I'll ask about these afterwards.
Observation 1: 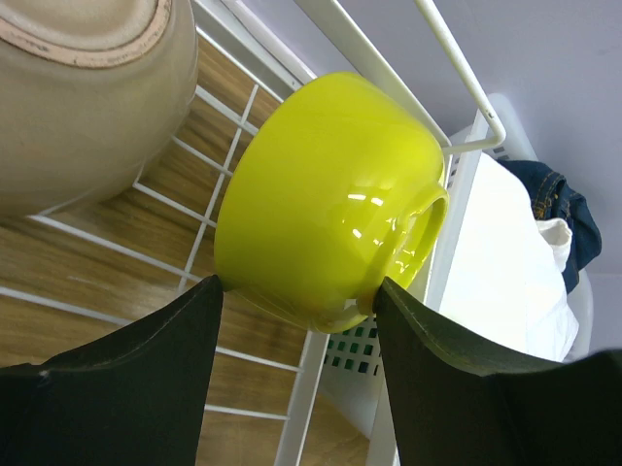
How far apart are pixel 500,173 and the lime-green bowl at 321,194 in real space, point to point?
0.186 m
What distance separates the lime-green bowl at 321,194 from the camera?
0.118 m
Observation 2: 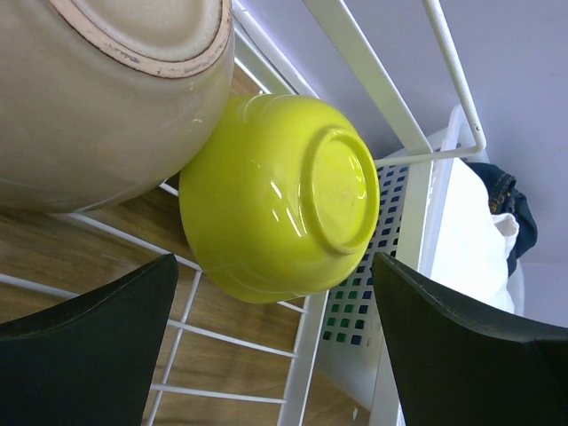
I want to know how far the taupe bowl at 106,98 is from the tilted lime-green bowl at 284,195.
0.072 m
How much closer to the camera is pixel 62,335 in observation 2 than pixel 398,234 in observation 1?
0.056 m
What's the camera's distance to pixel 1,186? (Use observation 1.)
0.101 m
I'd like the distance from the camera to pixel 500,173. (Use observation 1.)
0.254 m
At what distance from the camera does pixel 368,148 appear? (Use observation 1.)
0.122 m
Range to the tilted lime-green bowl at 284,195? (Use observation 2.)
0.139 m
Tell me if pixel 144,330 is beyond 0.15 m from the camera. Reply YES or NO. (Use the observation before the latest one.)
NO
